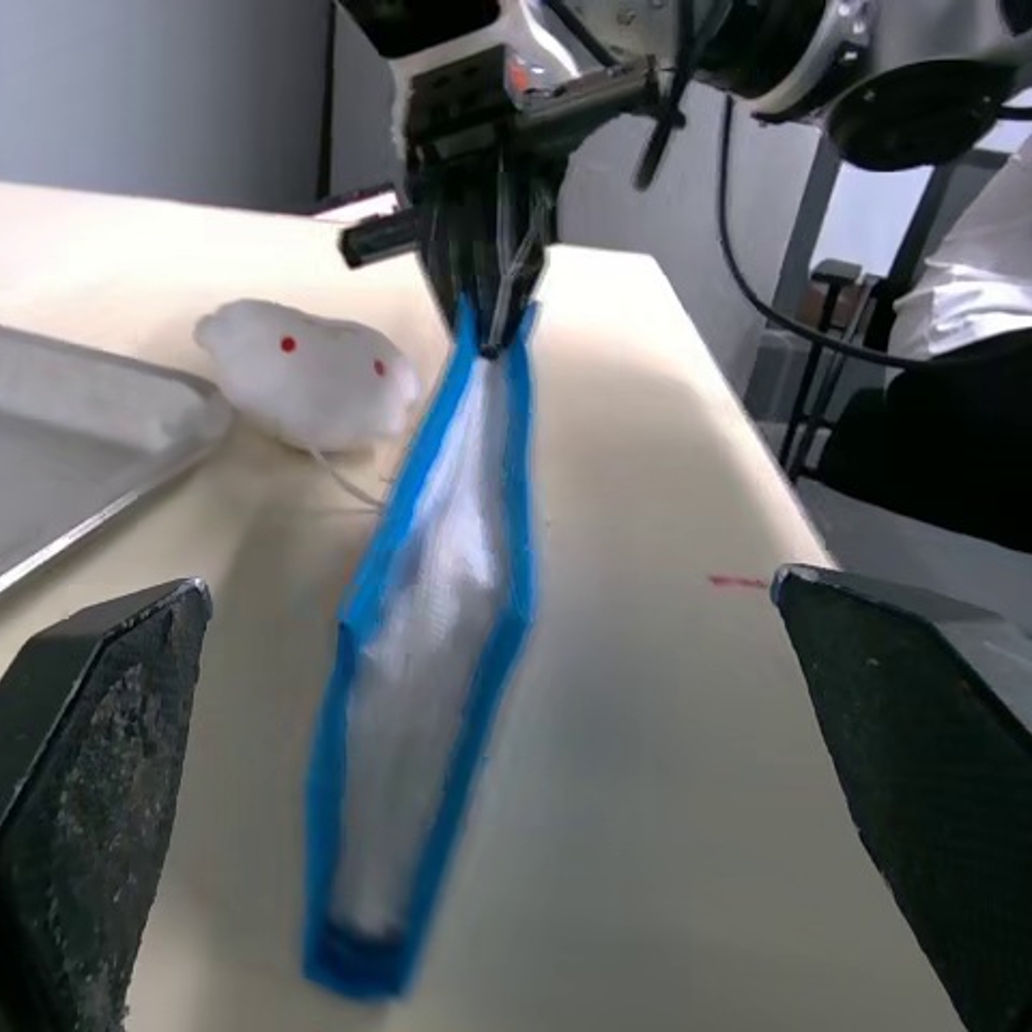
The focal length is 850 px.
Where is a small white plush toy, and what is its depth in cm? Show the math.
Location: (302, 370)
Edge pixels: (281, 440), (323, 316)
Size in the image = sqrt((323 - 281)^2 + (440 - 316)^2) = 131 px
True size ≈ 4.9 cm
Depth = focal length * true size / size in the image = 850 * 4.9 / 131 = 31.8 cm
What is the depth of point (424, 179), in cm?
26.9
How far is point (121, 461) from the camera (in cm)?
31.3
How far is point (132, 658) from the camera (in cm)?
7.8
